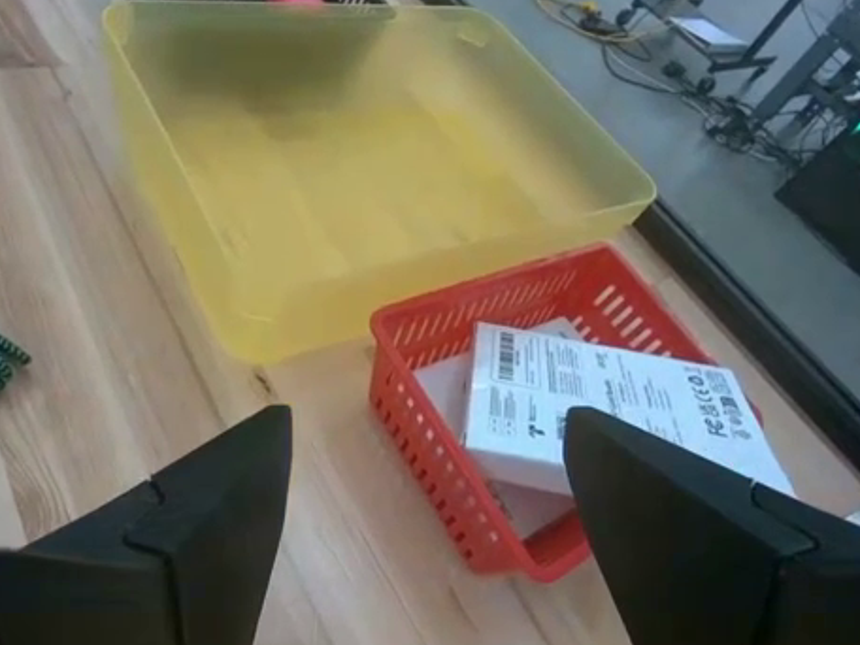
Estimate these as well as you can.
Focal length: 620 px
Is the yellow plastic tray seen at column 368, row 157 on the right-hand or left-hand side of the red basket seen at column 583, row 287 in this picture?
=> left
Is a 10 centimetres forward movement of the gripper going to overshoot the red basket seen at column 583, row 287 with the fingertips? (Y/N)
=> N.
If someone slid the yellow plastic tray seen at column 368, row 157 over to the red basket seen at column 583, row 287, would it travel up or down in the frame?
=> down
